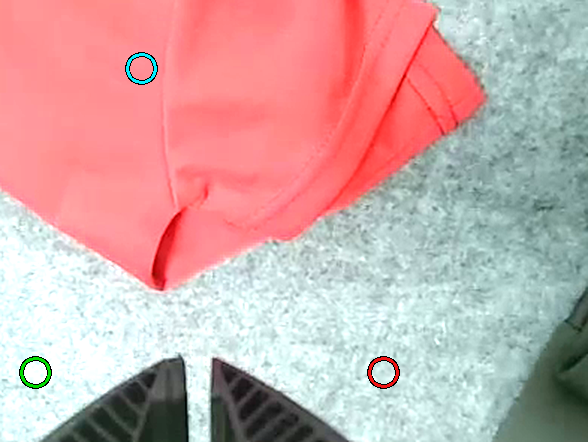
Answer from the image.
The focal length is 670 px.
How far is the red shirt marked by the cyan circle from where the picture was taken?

Around 21.5 centimetres.

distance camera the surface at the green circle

Around 26.3 centimetres.

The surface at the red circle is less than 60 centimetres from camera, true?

Yes.

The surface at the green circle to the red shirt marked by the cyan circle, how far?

Around 13.3 centimetres.

